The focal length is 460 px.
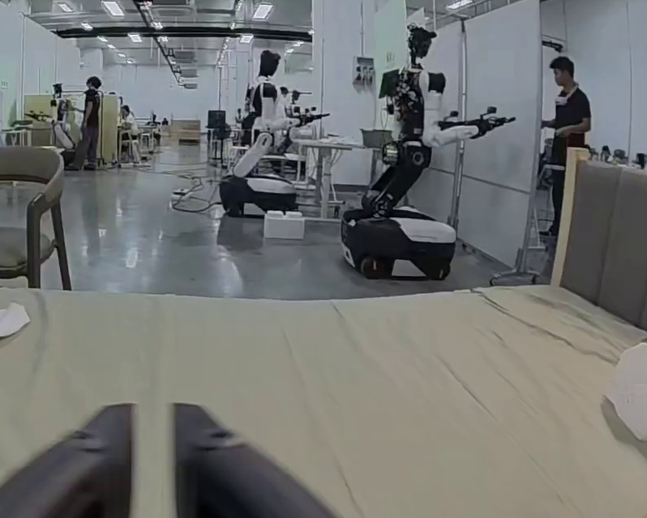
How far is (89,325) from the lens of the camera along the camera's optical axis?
0.788 metres

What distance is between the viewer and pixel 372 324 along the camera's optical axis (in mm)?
974

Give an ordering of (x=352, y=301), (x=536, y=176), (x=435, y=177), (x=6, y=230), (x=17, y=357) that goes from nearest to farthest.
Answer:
(x=17, y=357)
(x=352, y=301)
(x=6, y=230)
(x=536, y=176)
(x=435, y=177)

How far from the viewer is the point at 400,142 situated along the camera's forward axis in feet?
9.449

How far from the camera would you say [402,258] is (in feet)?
9.130

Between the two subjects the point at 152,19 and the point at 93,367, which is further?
the point at 152,19

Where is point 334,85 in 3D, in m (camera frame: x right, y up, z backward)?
(0.232, 2.209, -5.766)

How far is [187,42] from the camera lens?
6707mm

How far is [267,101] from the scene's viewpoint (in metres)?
3.945

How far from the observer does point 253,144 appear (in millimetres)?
4081

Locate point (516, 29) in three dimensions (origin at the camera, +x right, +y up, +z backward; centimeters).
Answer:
(141.1, 142.9, -276.8)

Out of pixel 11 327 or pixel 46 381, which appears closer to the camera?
pixel 46 381

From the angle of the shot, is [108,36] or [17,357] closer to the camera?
[17,357]

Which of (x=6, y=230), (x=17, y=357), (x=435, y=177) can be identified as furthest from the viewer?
(x=435, y=177)

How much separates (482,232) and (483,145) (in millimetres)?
627

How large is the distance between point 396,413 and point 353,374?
0.119 m

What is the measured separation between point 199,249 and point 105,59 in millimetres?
5320

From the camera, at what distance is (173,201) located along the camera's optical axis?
4.647 m

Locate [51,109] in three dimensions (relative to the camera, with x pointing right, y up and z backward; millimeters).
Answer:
(-4137, 2362, -5978)

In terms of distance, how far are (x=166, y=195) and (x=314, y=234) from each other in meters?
2.164

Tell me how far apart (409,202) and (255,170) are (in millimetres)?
1578

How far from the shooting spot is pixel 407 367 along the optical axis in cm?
81.1

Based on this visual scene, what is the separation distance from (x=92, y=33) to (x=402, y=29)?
5406 mm
